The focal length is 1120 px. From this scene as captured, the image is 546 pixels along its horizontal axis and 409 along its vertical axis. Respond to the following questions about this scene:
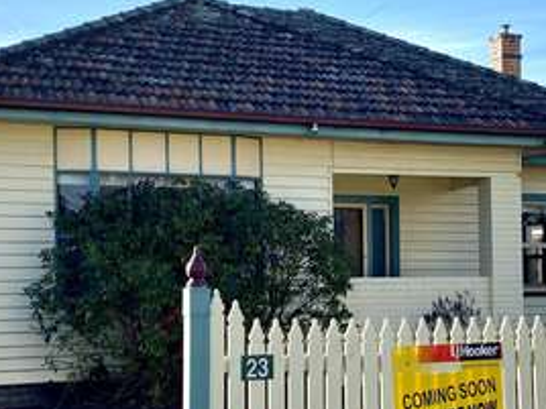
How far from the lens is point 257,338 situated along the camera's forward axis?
5.68 meters

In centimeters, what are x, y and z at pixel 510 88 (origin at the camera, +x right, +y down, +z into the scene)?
(431, -212, 2011)

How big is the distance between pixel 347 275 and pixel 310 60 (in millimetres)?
4148

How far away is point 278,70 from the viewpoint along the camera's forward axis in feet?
54.0

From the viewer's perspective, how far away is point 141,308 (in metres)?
13.1

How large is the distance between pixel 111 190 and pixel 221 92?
2.18 metres

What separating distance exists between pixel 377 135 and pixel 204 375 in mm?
10410

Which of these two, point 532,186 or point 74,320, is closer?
point 74,320

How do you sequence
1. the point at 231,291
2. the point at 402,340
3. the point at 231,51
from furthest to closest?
the point at 231,51
the point at 231,291
the point at 402,340

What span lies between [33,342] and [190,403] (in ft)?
30.5

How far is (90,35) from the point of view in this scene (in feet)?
52.8

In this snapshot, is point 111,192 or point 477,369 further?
point 111,192

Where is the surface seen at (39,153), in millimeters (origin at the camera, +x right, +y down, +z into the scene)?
(-2888, -626, 14528)

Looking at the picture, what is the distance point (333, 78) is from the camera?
16621 millimetres

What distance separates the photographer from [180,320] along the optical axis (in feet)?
43.5

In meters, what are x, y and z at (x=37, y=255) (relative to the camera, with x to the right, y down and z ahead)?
(-2.91, 0.65, 14.43)

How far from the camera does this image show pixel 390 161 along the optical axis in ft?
53.3

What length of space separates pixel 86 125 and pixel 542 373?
9.16 meters

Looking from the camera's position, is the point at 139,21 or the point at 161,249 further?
the point at 139,21

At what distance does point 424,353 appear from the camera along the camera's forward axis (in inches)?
236

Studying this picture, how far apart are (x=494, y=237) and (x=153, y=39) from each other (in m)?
5.79

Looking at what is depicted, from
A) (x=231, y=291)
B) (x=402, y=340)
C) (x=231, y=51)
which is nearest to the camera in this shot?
(x=402, y=340)

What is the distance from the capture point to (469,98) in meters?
17.0
